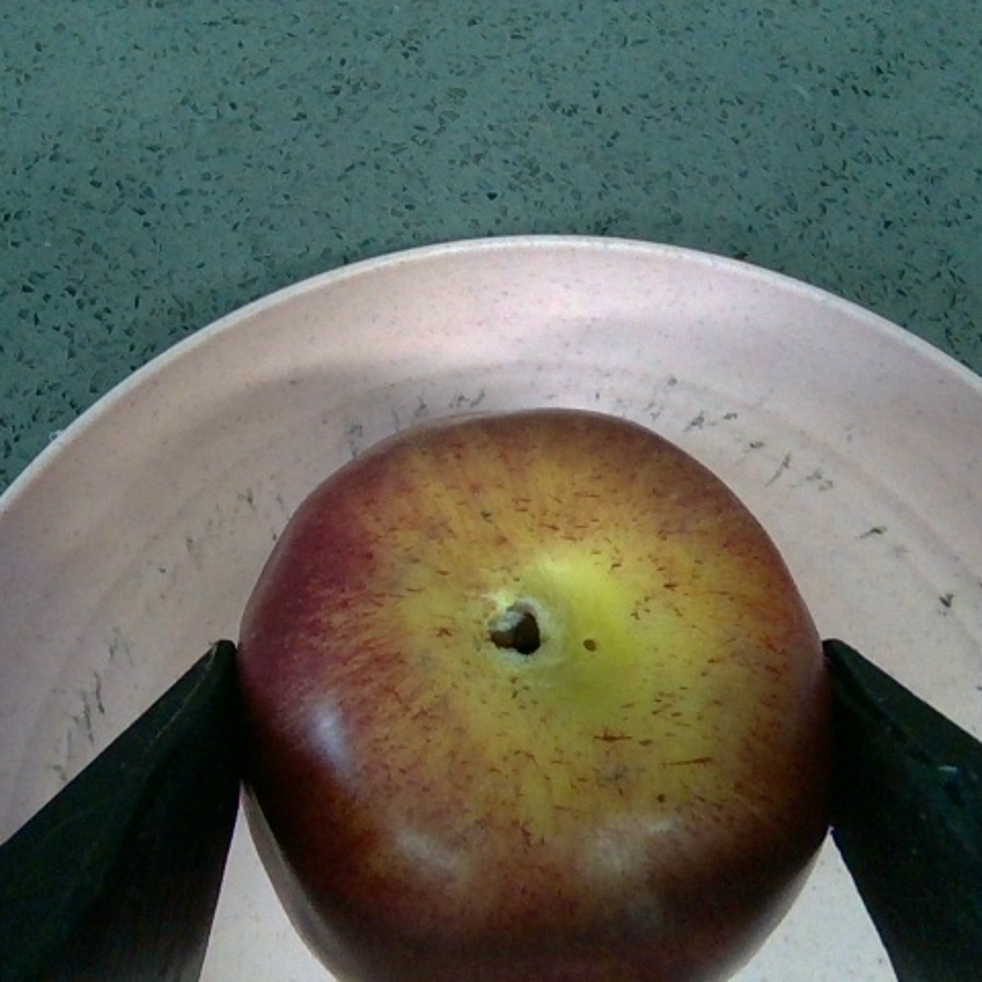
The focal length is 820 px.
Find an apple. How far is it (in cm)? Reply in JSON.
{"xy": [534, 674], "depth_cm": 8.1}
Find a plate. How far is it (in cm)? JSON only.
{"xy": [933, 522], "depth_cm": 15.6}
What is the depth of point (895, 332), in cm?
14.9
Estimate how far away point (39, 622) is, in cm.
13.5
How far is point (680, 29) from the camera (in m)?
0.212
